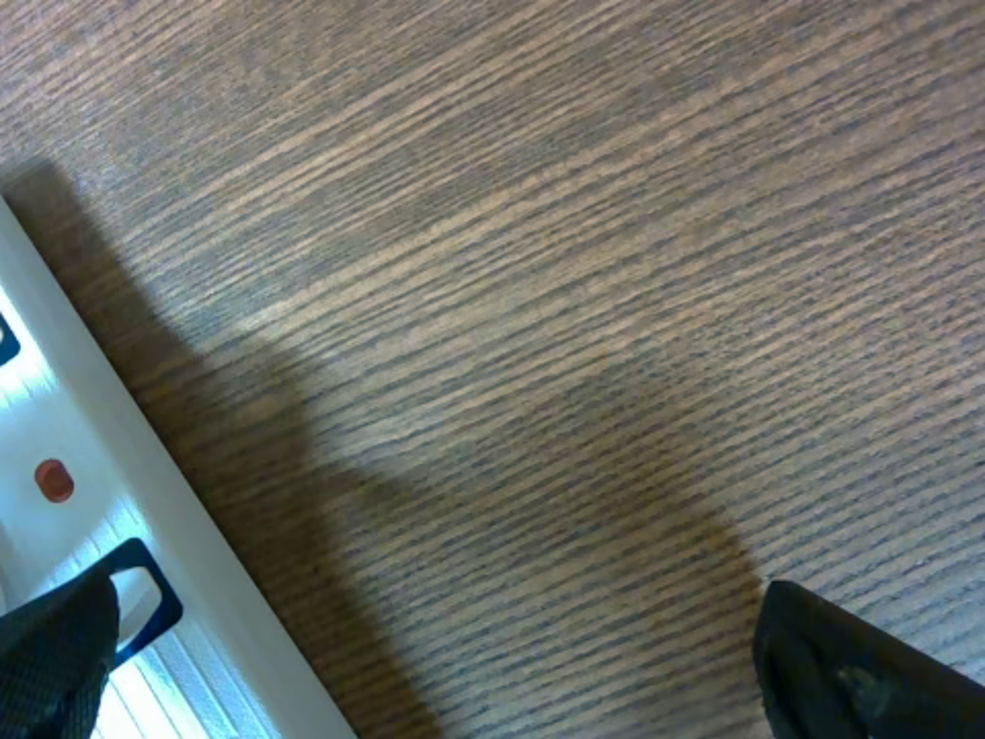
what's the side-to-side gap from the fingers to the switch seen at (x=144, y=602)
In centimetres, please.
4.5 cm to the left

How far ahead of your fingertips is the switch seen at (x=144, y=602), counting only the way the gripper faces, in centimetres?
Roughly 0.6 cm

